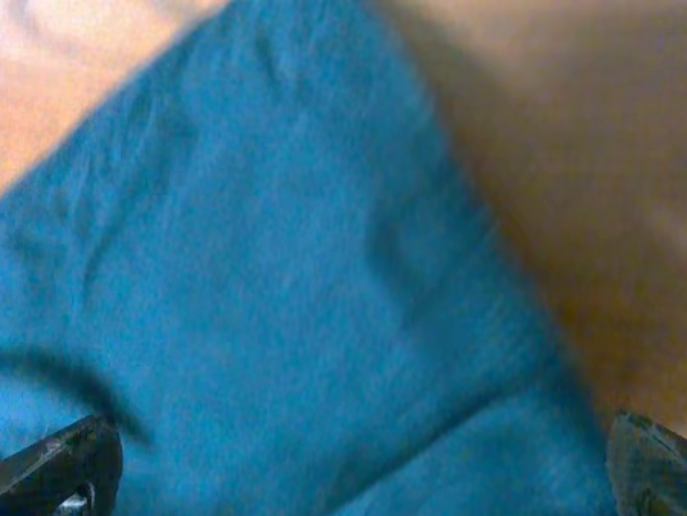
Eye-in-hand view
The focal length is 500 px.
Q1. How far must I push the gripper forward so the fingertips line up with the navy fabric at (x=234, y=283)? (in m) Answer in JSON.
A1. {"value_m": 0.117}

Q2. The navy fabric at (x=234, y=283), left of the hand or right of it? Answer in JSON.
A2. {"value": "left"}

